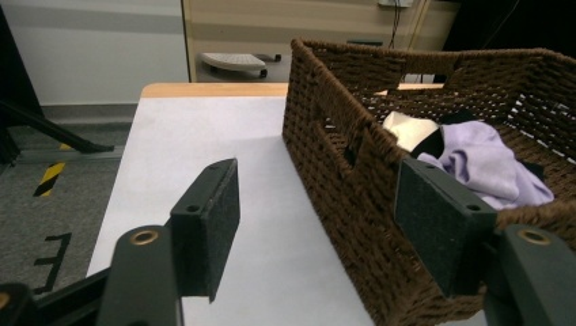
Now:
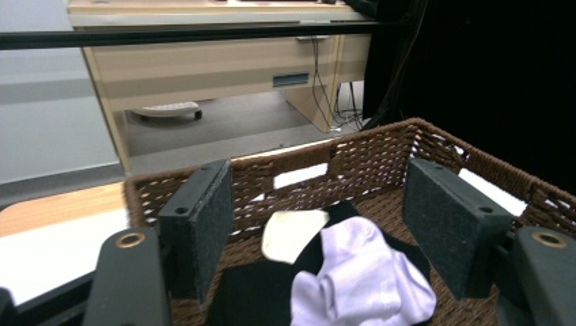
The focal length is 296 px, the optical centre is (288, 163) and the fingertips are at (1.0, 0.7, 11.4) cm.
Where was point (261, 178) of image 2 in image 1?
[391, 73]
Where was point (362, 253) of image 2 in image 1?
[485, 145]
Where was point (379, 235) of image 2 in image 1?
[499, 139]
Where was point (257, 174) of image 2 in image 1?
[389, 67]
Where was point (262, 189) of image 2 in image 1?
[389, 84]
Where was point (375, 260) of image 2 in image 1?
[499, 151]
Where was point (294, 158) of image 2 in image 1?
[424, 59]
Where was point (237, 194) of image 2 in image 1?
[366, 83]
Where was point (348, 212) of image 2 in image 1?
[467, 118]
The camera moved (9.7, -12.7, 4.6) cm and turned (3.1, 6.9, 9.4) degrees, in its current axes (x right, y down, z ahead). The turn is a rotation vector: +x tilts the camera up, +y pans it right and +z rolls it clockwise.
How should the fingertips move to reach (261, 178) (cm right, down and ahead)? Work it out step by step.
Same point in image 1: (391, 73)
Lens distortion: small
Corrected for the turn = (391, 73) rotated by (-3.1, -6.9, -9.4) degrees = (337, 81)
Shift in y = 81 - 178 = -97 px
Pixels from centre = 81 - 163 = -82 px
Depth = (focal length * move down - pixels from centre * move ahead) / shift = (296 * (-12.7) - (-82) * 4.6) / (-97) = (-3759.2 - (-377.2)) / (-97) = -3382 / (-97) = 34.9 cm
Right of the camera = (x - centre x) * depth / focal length = (261 - 288) * 34.9 / 296 = -3.2 cm
Down from the camera = (y - centre y) * depth / focal length = (178 - 163) * 34.9 / 296 = 1.8 cm
Offset = (right, down, depth) - fingertips = (-3.2, 1.8, 34.9) - (1.0, 0.7, 11.4) = (-4.2, 1.1, 23.5) cm
Between the fingers? no
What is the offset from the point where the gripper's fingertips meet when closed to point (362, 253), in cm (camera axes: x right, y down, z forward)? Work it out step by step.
Same point in image 1: (485, 145)
Lens distortion: small
Corrected for the turn = (485, 145) rotated by (-3.1, -6.9, -9.4) degrees = (433, 135)
Shift in y = 135 - 253 = -118 px
Pixels from centre = 135 - 163 = -28 px
Depth = (focal length * move down - pixels from centre * move ahead) / shift = (296 * (-12.7) - (-28) * 4.6) / (-118) = (-3759.2 - (-128.8)) / (-118) = -3630.4 / (-118) = 30.8 cm
Right of the camera = (x - centre x) * depth / focal length = (362 - 288) * 30.8 / 296 = 7.7 cm
Down from the camera = (y - centre y) * depth / focal length = (253 - 163) * 30.8 / 296 = 9.4 cm
Offset = (right, down, depth) - fingertips = (7.7, 9.4, 30.8) - (1.0, 0.7, 11.4) = (6.7, 8.7, 19.4) cm
Between the fingers? no
